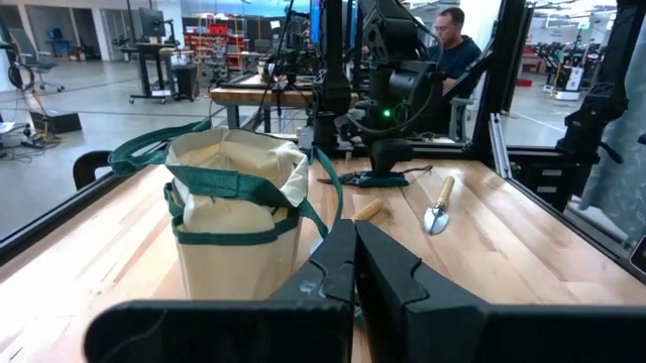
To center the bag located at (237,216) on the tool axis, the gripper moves 7.6 centimeters to the left and 5.0 centimeters down.
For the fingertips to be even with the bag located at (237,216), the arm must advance 12.4 centimeters.
